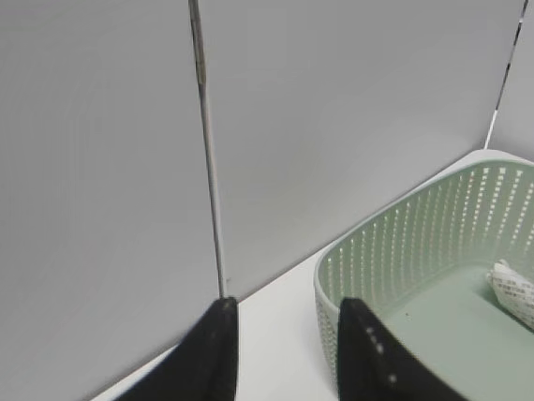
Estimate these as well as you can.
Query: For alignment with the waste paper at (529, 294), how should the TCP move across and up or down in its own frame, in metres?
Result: 0.214 metres to the right, 0.139 metres down.
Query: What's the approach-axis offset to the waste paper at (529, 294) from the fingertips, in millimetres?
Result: 251 millimetres.
